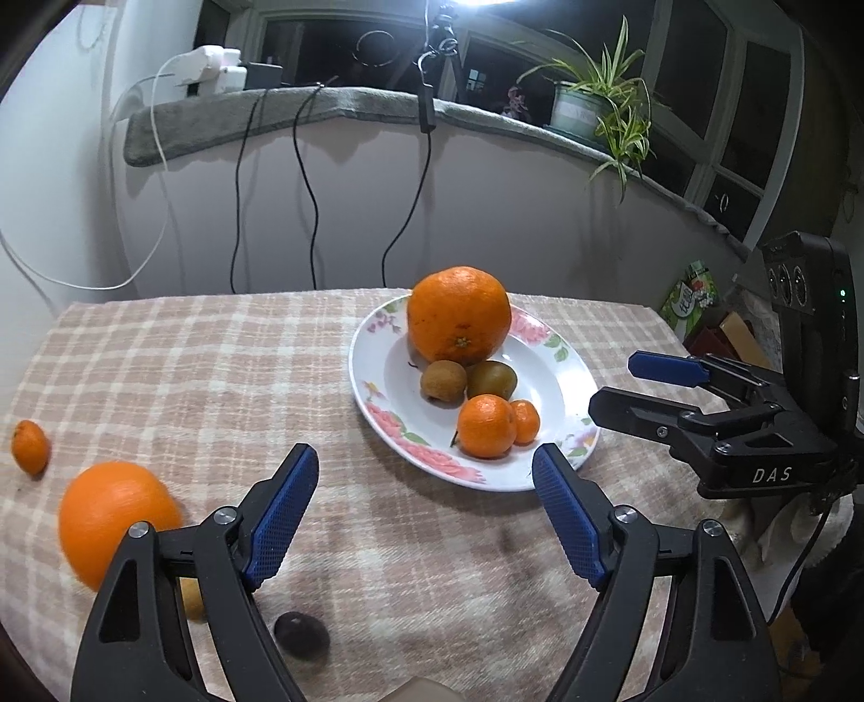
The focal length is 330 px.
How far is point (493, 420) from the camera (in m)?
0.18
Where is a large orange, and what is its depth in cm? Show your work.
Pixel: (457, 308)
Edge pixels: (406, 315), (511, 315)
Apparent span = 511 − 406 = 105 px
Real span ≈ 7.1 cm
Distance from the camera = focal length × real span / apparent span = 330 × 7.1 / 105 = 22.3 cm
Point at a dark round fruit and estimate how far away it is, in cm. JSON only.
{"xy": [289, 627], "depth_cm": 9.6}
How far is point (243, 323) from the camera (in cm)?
24.8
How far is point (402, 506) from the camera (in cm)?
17.2
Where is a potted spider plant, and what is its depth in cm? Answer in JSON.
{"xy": [601, 108], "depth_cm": 39.0}
